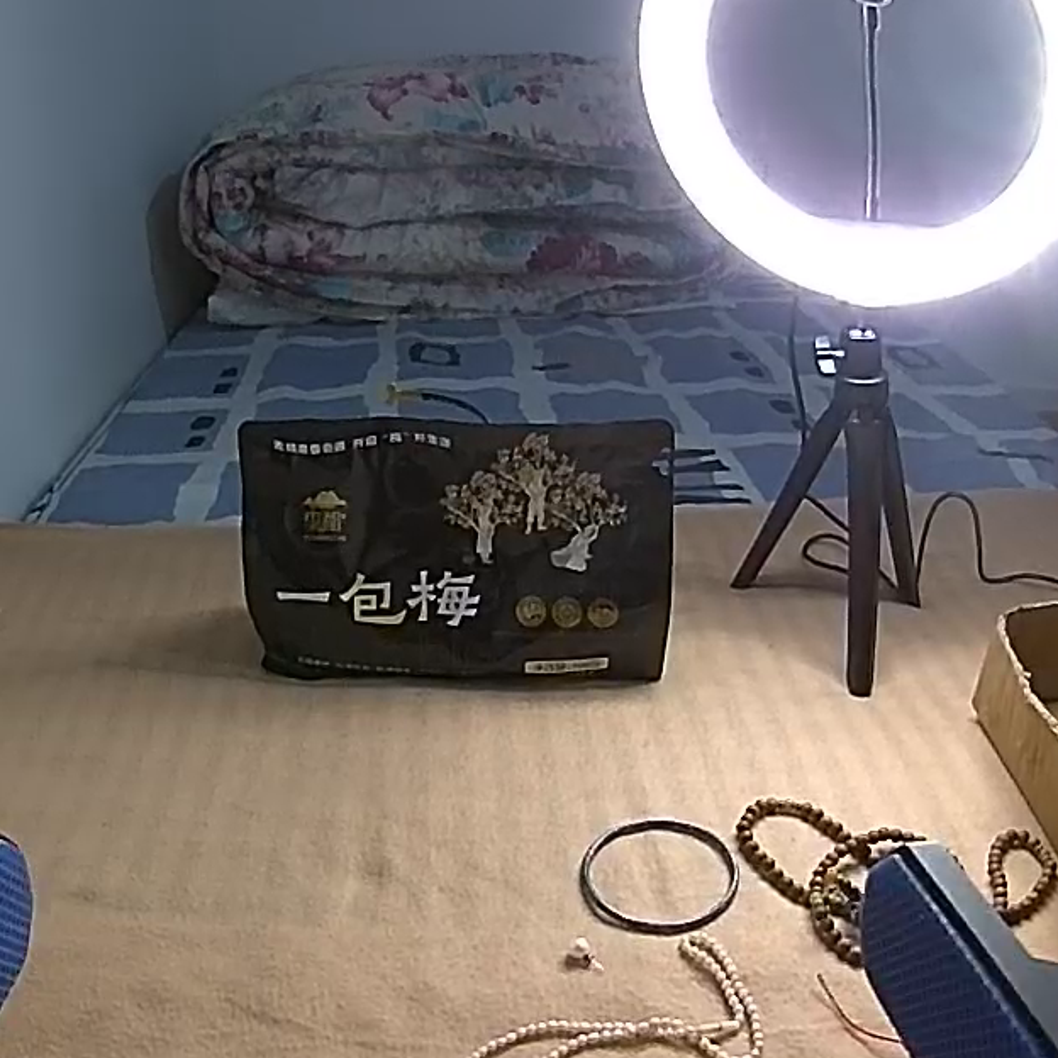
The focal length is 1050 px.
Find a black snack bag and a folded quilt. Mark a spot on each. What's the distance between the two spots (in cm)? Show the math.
Black snack bag: at (455, 550), depth ≈ 56.8 cm
Folded quilt: at (431, 195), depth ≈ 124.6 cm
Difference across the image ≈ 44.1 cm
Depth difference = 124.6 - 56.8 = 67.8 cm
Straight-line distance = √(difference across the image² + depth difference²) = √(44.1² + 67.8²) = 80.9 cm
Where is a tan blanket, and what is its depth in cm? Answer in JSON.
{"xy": [177, 802], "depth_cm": 49.9}
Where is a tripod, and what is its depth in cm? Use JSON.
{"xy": [863, 456], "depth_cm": 56.1}
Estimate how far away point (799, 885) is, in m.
0.430
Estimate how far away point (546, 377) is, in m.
1.087
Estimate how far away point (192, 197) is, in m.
1.207
